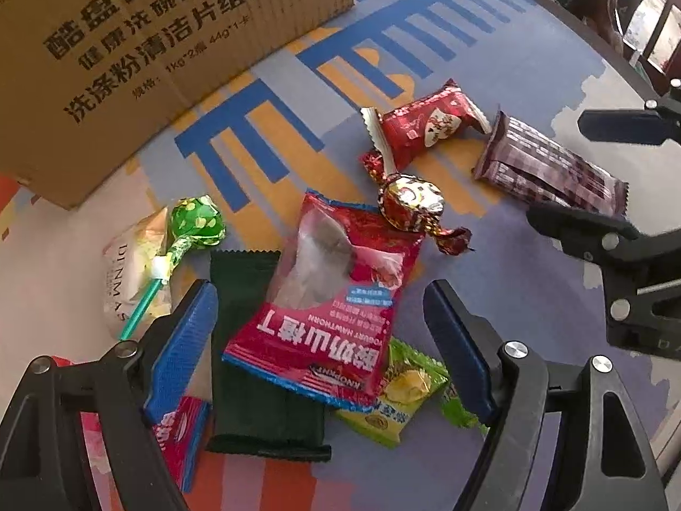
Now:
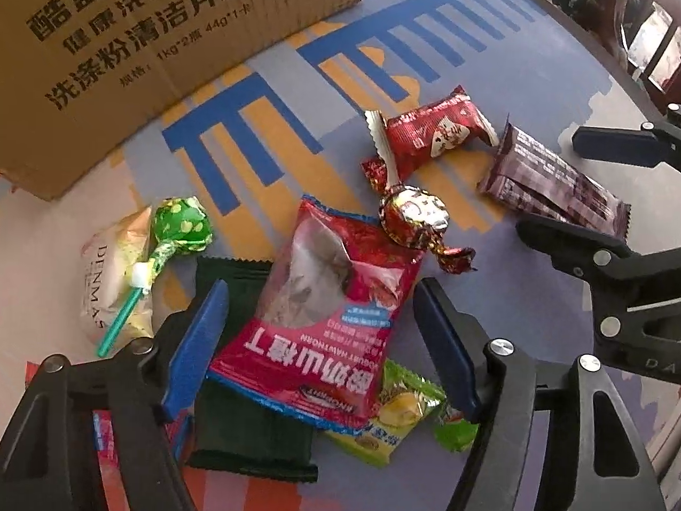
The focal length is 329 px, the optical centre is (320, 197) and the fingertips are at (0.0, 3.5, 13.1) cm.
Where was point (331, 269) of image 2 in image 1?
[335, 254]
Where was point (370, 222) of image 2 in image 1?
[370, 210]
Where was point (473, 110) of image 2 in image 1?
[464, 100]
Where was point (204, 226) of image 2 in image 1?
[217, 222]
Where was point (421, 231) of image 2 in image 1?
[417, 215]
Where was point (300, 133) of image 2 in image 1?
[303, 133]
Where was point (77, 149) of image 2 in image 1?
[94, 158]
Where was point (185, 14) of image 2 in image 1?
[189, 28]
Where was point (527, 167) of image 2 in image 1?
[520, 151]
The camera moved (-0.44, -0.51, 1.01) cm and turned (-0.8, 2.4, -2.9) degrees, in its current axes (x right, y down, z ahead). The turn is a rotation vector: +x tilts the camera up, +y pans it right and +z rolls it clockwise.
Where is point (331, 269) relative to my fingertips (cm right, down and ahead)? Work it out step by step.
Same point in image 1: (335, 254)
Lens distortion: small
Corrected for the turn = (335, 254) rotated by (0.8, -2.4, 2.9) degrees = (318, 250)
Parallax in y = 250 − 269 = -19 px
Pixels from centre = 250 − 197 = 53 px
Depth = (focal length × move down − pixels from centre × move ahead) ÷ parallax = (329 × (-0.51) − 53 × 1.01) ÷ (-19) = (-167.79 − 53.53) ÷ (-19) = -221.32 ÷ (-19) = 11.6 cm
Right of the camera = (x − centre x) × depth ÷ focal length = (331 − 320) × 11.6 ÷ 329 = 0.4 cm
Down from the camera = (y − centre y) × depth ÷ focal length = (269 − 197) × 11.6 ÷ 329 = 2.5 cm
From the fingertips = (right, down, depth) − fingertips = (0.4, 2.5, 11.6) − (0.0, 3.5, 13.1) = (0.4, -1.0, -1.5) cm
Between the fingers? maybe
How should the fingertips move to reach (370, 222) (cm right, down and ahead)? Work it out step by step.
Same point in image 1: (370, 210)
Lens distortion: small
Corrected for the turn = (370, 210) rotated by (0.8, -2.4, 2.9) degrees = (355, 207)
Parallax in x = 355 − 370 = -15 px
Pixels from centre = 355 − 320 = 35 px
Depth = (focal length × move right − pixels from centre × move ahead) ÷ parallax = (329 × (-0.44) − 35 × 1.01) ÷ (-15) = (-144.76 − 35.35) ÷ (-15) = -180.11 ÷ (-15) = 12.0 cm
Right of the camera = (x − centre x) × depth ÷ focal length = (370 − 320) × 12.0 ÷ 329 = 1.8 cm
Down from the camera = (y − centre y) × depth ÷ focal length = (222 − 197) × 12.0 ÷ 329 = 0.9 cm
From the fingertips = (right, down, depth) − fingertips = (1.8, 0.9, 12.0) − (0.0, 3.5, 13.1) = (1.8, -2.6, -1.1) cm
Between the fingers? no
